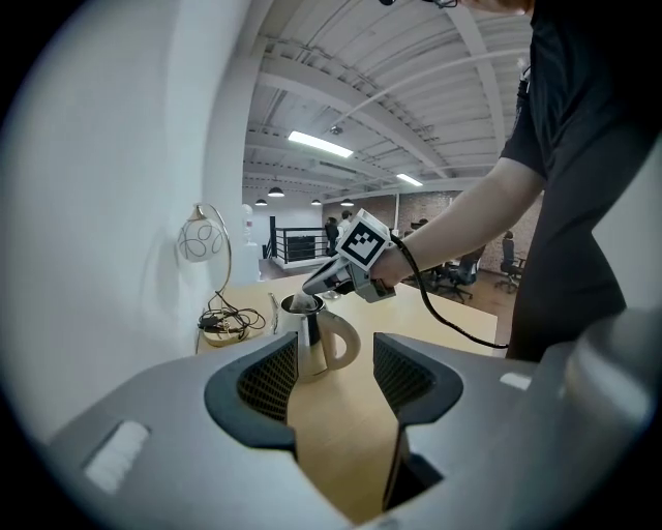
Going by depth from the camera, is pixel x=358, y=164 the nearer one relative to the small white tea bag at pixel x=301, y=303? No
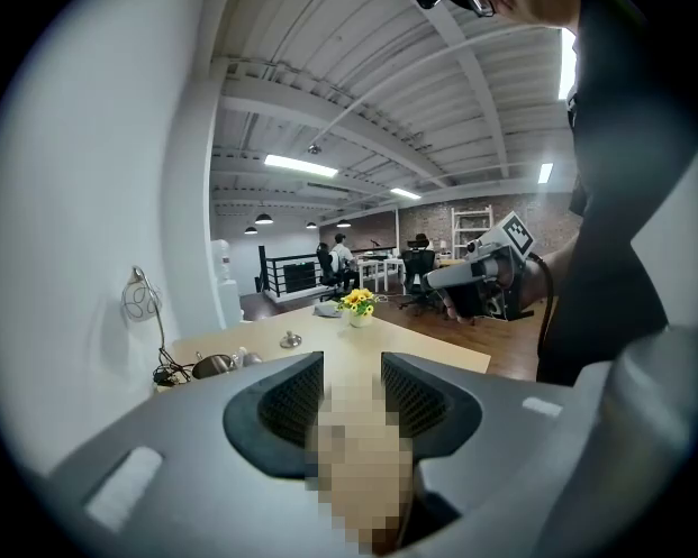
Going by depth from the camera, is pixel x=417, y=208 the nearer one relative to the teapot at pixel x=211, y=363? No
